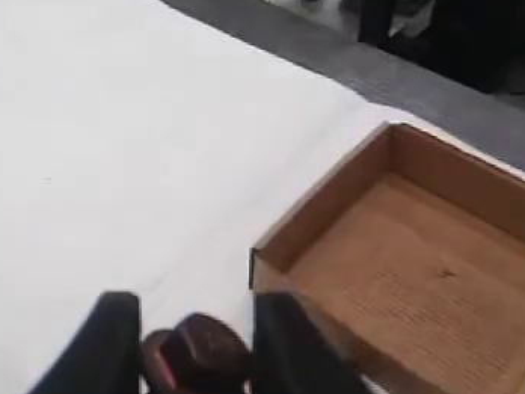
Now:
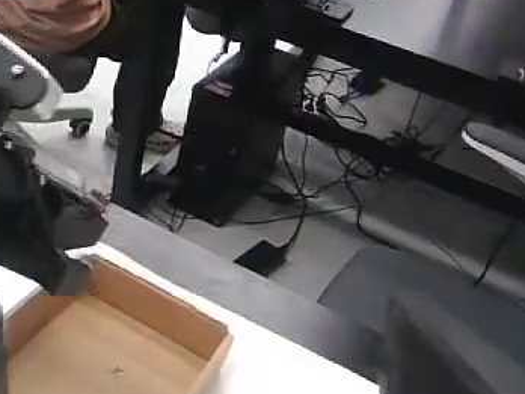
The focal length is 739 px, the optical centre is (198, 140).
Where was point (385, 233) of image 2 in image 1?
out of view
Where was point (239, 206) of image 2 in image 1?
[507, 72]
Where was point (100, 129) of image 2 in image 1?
out of view
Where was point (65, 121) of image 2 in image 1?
out of view
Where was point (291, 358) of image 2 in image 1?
out of view
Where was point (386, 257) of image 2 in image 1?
out of view
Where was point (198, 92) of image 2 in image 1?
out of view
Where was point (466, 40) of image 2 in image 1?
out of view
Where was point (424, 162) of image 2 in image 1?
out of view
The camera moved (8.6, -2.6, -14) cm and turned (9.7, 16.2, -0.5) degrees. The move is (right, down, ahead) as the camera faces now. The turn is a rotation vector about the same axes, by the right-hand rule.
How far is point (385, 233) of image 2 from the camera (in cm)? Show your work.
Match in image 1: out of view, so can't triangulate
Depth by eye ~ 204.2 cm
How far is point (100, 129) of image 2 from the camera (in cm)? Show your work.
Match in image 1: out of view, so can't triangulate
Depth by eye ~ 220.1 cm
